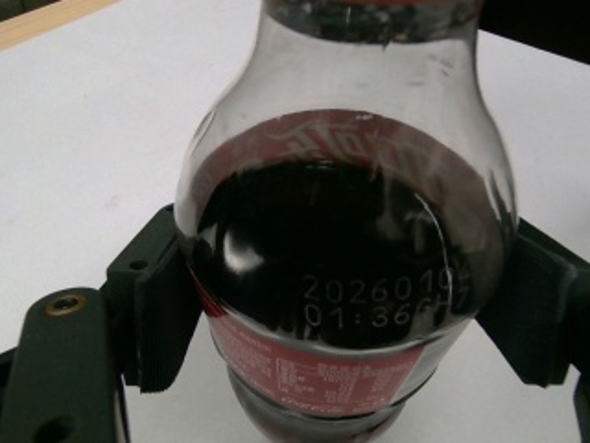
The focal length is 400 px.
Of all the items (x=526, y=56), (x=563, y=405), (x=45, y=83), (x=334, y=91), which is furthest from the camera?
(x=526, y=56)

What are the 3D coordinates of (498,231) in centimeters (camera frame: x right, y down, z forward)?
(3.9, 0.2, 7.5)

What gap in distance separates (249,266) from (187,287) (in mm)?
28

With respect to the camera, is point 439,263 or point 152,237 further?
point 152,237

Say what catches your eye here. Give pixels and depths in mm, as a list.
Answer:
- red label (318, 375): 74 mm
- cola bottle (345, 250): 65 mm

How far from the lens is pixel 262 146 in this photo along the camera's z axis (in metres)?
0.068

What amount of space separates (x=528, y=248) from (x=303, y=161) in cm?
5.3

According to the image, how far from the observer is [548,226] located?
25.3 centimetres

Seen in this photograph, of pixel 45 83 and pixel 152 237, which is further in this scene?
pixel 45 83

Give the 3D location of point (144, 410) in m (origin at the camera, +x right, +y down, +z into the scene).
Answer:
(-0.068, 0.086, 0.182)

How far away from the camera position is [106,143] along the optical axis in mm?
289

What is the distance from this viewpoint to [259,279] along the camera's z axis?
0.068 metres

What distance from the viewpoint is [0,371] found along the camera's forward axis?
67 millimetres

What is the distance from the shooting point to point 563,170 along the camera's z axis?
28.6cm

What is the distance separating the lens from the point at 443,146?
0.065 m

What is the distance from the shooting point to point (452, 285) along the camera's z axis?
0.069m

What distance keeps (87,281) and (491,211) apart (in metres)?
0.214
